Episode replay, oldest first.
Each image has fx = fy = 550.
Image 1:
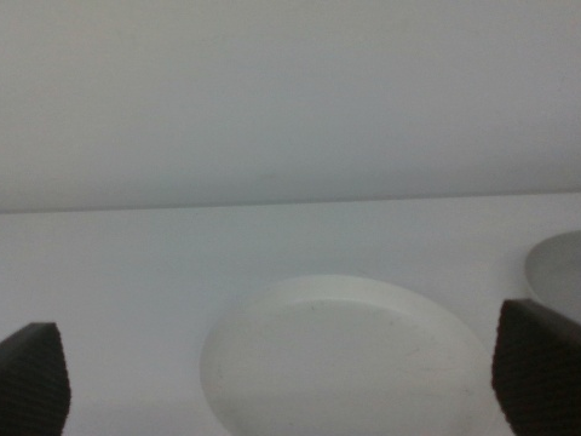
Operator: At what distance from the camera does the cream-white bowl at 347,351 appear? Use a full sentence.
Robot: The camera sees the cream-white bowl at 347,351 at a depth of 14.9 in.
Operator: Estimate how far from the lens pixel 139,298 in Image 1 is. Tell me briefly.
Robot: Pixel 139,298 in Image 1 sits 16.8 in from the camera.
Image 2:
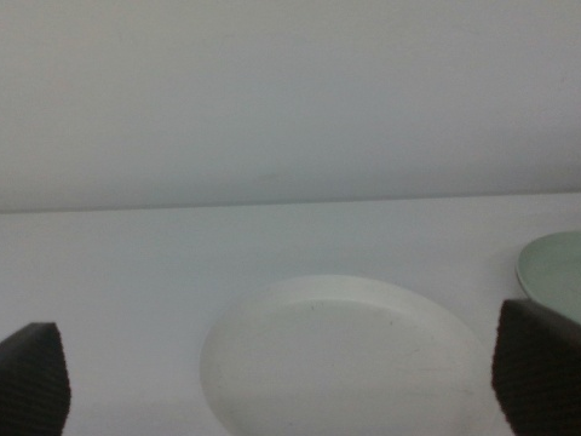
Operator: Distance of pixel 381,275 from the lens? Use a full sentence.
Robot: Seen from the camera, pixel 381,275 lies at a depth of 18.2 in.
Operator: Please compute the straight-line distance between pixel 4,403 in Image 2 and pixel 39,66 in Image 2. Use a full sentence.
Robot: Pixel 4,403 in Image 2 and pixel 39,66 in Image 2 are 20.4 in apart.
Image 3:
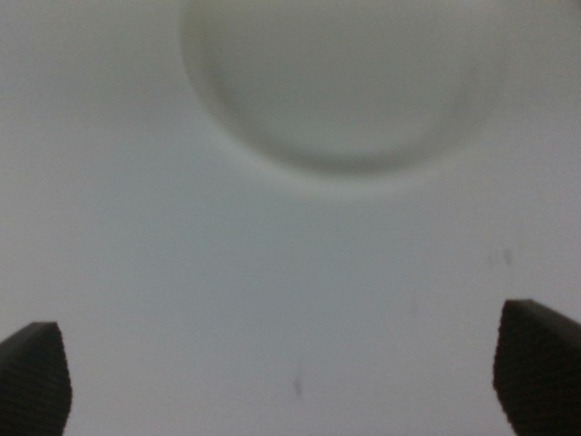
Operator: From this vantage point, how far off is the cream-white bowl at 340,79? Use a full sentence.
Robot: The distance between the camera and the cream-white bowl at 340,79 comes out to 12.0 in.
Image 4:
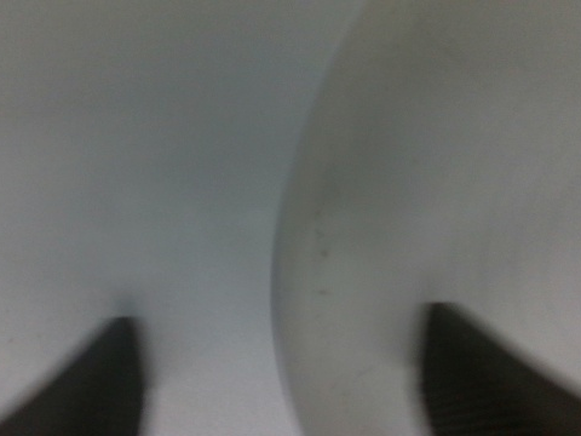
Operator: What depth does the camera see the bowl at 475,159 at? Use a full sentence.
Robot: In camera coordinates, the bowl at 475,159 has a depth of 4.8 in.
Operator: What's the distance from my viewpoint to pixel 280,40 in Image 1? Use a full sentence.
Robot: Pixel 280,40 in Image 1 has a depth from the camera of 21.6 in.
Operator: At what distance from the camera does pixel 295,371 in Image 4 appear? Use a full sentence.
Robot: In camera coordinates, pixel 295,371 in Image 4 has a depth of 5.1 in.
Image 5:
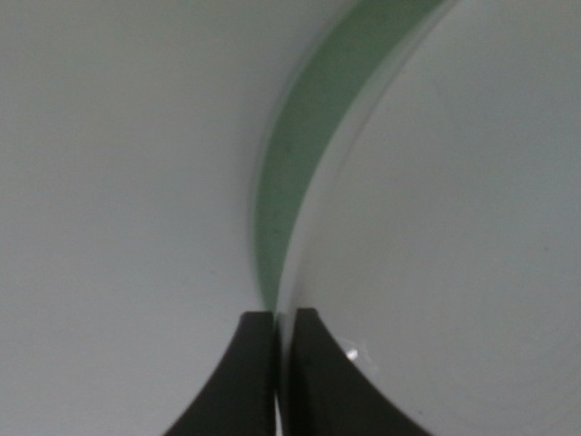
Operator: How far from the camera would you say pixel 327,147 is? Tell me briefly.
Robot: The camera sees pixel 327,147 at a depth of 7.3 in.
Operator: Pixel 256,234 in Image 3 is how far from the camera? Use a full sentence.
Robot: From where the picture was taken, pixel 256,234 in Image 3 is about 11.3 in away.
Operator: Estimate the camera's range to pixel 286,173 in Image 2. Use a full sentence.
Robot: Looking through the camera, pixel 286,173 in Image 2 is about 24.6 in away.
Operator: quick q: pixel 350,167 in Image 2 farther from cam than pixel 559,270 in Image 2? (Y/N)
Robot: Y.
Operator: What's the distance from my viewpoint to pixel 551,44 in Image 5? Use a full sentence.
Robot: The estimated depth of pixel 551,44 in Image 5 from the camera is 5.1 in.
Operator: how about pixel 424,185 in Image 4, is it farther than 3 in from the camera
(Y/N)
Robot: Y.
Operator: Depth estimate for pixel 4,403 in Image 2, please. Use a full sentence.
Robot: From where the picture was taken, pixel 4,403 in Image 2 is about 3.6 in away.
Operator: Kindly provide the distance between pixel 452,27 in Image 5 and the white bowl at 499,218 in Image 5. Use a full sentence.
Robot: The distance from pixel 452,27 in Image 5 to the white bowl at 499,218 in Image 5 is 1.9 in.
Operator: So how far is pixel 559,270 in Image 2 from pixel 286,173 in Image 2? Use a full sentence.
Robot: The direct distance between pixel 559,270 in Image 2 and pixel 286,173 in Image 2 works out to 11.4 in.
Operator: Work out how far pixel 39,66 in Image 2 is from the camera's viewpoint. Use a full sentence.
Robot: Relative to the camera, pixel 39,66 in Image 2 sits at a depth of 21.0 in.
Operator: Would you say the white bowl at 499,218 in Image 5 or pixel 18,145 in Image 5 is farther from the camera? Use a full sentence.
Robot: As for the white bowl at 499,218 in Image 5 and pixel 18,145 in Image 5, the farther away is pixel 18,145 in Image 5.
